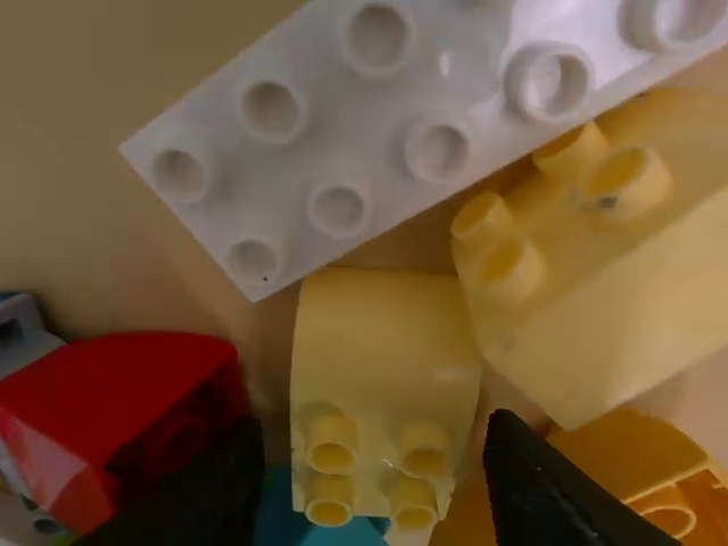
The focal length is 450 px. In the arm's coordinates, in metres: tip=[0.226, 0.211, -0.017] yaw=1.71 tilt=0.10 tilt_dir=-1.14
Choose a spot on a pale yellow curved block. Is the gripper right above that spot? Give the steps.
Pale yellow curved block: pixel (383, 353)
Spot straight below the gripper: (376, 438)
Error right in the picture ≈ 0.002 m
Error up in the picture ≈ 0.029 m
Picture right, in the arm's axes = (cos(yaw), sin(yaw)) = (cos(1.71), sin(1.71)) = (-0.139, 0.990)
Picture up, in the arm's axes = (-sin(yaw), cos(yaw)) = (-0.990, -0.139)
Move = error right · picture right + error up · picture up = 0.002 · (-0.139, 0.990) + 0.029 · (-0.990, -0.139) = (-0.029, -0.002) m
Goal = tip + move = (0.226, 0.211) + (-0.029, -0.002) = (0.197, 0.209) m
Distance to move = √((-0.029)² + (-0.002)²) = 0.029 m
Lined up (within 0.02 m)? 0.029 ≥ 0.02, so no
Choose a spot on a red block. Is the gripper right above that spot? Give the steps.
Red block: pixel (125, 408)
Spot straight below the gripper: (376, 438)
Error right in the picture ≈ -0.042 m
Error up in the picture ≈ 0.019 m
Picture right, in the arm's axes = (cos(yaw), sin(yaw)) = (cos(1.71), sin(1.71)) = (-0.139, 0.990)
Picture up, in the arm's axes = (-sin(yaw), cos(yaw)) = (-0.990, -0.139)
Move = error right · picture right + error up · picture up = -0.042 · (-0.139, 0.990) + 0.019 · (-0.990, -0.139) = (-0.013, -0.044) m
Goal = tip + move = (0.226, 0.211) + (-0.013, -0.044) = (0.213, 0.167) m
Distance to move = √((-0.013)² + (-0.044)²) = 0.046 m
Lined up (within 0.02 m)? 0.046 ≥ 0.02, so no
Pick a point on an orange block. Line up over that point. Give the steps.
Orange block: pixel (630, 460)
Spot straight below the gripper: (376, 438)
Error right in the picture ≈ 0.051 m
Error up in the picture ≈ 0.002 m
Picture right, in the arm's axes = (cos(yaw), sin(yaw)) = (cos(1.71), sin(1.71)) = (-0.139, 0.990)
Picture up, in the arm's axes = (-sin(yaw), cos(yaw)) = (-0.990, -0.139)
Move = error right · picture right + error up · picture up = 0.051 · (-0.139, 0.990) + 0.002 · (-0.990, -0.139) = (-0.009, 0.050) m
Goal = tip + move = (0.226, 0.211) + (-0.009, 0.050) = (0.217, 0.261) m
Distance to move = √((-0.009)² + 0.050²) = 0.051 m
Lined up before the move (within 0.02 m)? 0.051 ≥ 0.02, so no
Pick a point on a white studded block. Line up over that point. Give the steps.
White studded block: pixel (341, 138)
Spot straight below the gripper: (376, 438)
Error right in the picture ≈ -0.005 m
Error up in the picture ≈ 0.062 m
Picture right, in the arm's axes = (cos(yaw), sin(yaw)) = (cos(1.71), sin(1.71)) = (-0.139, 0.990)
Picture up, in the arm's axes = (-sin(yaw), cos(yaw)) = (-0.990, -0.139)
Move = error right · picture right + error up · picture up = -0.005 · (-0.139, 0.990) + 0.062 · (-0.990, -0.139) = (-0.061, -0.014) m
Goal = tip + move = (0.226, 0.211) + (-0.061, -0.014) = (0.165, 0.197) m
Distance to move = √((-0.061)² + (-0.014)²) = 0.063 m
Lined up before the move (within 0.02 m)? 0.063 ≥ 0.02, so no
